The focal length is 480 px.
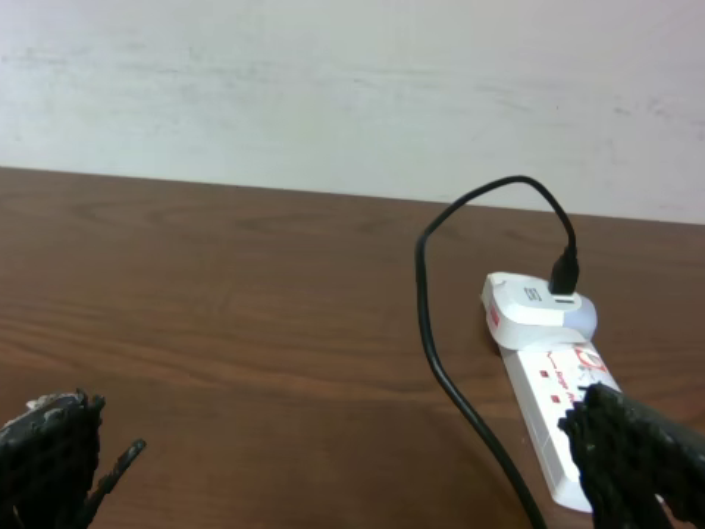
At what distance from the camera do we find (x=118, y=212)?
1.717 ft

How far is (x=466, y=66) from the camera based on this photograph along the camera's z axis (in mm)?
536

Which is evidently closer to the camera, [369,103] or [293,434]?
[293,434]

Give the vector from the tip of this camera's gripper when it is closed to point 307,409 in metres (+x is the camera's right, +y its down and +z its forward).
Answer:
(-0.024, 0.060, 0.216)

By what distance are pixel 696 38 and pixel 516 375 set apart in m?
0.440

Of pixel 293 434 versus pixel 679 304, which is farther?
pixel 679 304

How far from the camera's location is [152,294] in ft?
1.318

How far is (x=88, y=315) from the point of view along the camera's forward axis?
0.371 meters

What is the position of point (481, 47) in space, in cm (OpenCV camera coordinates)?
(14.0, -23.7, 52.7)

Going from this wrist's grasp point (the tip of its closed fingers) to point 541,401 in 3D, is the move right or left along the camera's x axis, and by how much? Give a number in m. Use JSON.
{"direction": "right", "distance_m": 0.123}

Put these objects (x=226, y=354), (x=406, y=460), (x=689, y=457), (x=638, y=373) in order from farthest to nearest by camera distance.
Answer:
(x=638, y=373), (x=226, y=354), (x=406, y=460), (x=689, y=457)

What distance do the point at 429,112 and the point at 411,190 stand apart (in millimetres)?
98

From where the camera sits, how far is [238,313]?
390 mm

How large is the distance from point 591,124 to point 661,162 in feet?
0.339

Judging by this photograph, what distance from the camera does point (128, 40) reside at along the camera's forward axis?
1.713ft

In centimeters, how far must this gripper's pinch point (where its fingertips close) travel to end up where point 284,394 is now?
23.5

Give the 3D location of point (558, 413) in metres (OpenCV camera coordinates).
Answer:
(0.124, 0.090, 0.295)

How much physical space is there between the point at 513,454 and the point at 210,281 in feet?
0.914

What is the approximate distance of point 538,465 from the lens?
28.8cm

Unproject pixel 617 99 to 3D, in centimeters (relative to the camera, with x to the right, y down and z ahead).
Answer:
(29.9, -18.7, 55.2)

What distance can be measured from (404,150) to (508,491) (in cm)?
41.1

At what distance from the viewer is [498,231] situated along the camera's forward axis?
555mm

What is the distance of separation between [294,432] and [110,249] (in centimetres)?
28.5

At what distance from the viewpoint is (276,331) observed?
1.226 feet

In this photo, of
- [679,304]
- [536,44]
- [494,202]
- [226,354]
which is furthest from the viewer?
[494,202]

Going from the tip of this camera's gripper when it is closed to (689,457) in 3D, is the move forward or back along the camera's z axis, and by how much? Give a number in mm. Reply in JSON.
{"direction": "back", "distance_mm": 26}

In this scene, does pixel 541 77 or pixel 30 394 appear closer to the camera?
pixel 30 394
